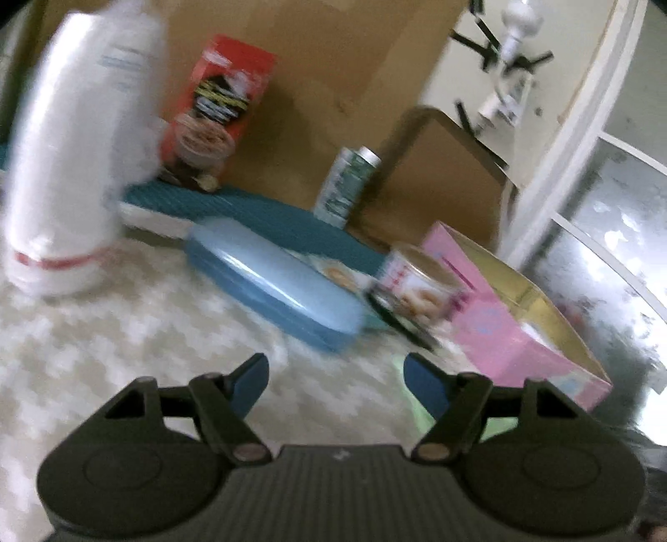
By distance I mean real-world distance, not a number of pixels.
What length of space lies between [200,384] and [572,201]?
84.2 cm

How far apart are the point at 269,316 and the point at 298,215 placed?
26.5 centimetres

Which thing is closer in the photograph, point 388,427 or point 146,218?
point 388,427

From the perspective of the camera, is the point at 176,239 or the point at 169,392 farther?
the point at 176,239

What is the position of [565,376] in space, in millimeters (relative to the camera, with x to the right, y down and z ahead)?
(270, 109, 292)

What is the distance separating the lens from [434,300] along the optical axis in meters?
0.306

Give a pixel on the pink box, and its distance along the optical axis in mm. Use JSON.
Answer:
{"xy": [504, 329], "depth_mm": 282}

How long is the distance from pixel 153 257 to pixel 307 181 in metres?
0.344

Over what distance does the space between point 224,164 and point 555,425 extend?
1.277ft

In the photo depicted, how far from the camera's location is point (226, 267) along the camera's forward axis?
20.3 cm

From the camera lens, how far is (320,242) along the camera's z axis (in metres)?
0.391

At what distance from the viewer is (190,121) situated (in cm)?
28.8

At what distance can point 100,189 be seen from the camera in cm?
12.4

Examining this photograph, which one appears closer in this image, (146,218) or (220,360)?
(220,360)

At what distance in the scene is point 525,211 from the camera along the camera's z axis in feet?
2.210

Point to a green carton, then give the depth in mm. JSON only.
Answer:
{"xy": [350, 183], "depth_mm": 457}

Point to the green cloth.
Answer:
(496, 426)

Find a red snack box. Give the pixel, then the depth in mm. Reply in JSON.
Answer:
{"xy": [217, 112], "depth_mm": 294}

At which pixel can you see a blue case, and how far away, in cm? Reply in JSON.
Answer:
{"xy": [271, 279], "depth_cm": 19.9}

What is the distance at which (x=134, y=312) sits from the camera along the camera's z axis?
155 mm

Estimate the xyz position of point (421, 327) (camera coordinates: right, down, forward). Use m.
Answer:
(0.079, 0.040, 0.300)

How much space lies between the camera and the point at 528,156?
0.619 m

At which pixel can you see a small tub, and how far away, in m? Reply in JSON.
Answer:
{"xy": [417, 284], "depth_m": 0.301}
